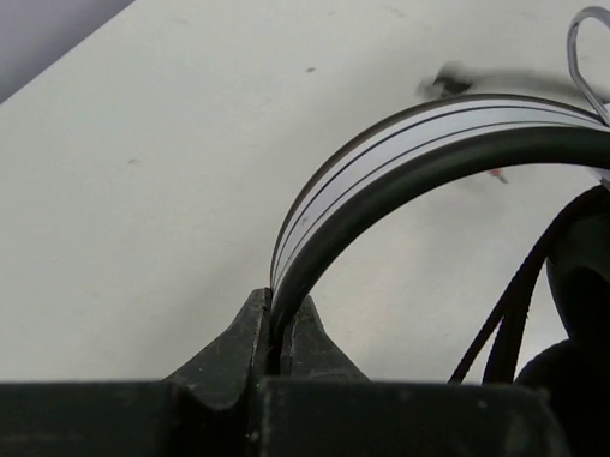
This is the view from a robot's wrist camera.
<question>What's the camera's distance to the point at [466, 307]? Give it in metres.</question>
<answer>The point at [466, 307] sits 0.404 m from the camera.</answer>
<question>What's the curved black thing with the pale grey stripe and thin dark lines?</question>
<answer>Looks like a headphone headband</answer>
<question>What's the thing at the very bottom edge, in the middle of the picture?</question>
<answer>The gripper's black fingers</answer>
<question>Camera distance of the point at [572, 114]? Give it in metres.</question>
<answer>In this image, the depth of the point at [572, 114] is roughly 0.118 m.</answer>
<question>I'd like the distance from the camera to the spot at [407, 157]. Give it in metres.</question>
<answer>The spot at [407, 157] has a depth from the camera of 0.111 m.</answer>
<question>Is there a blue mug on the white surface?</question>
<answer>No, no mug in view</answer>
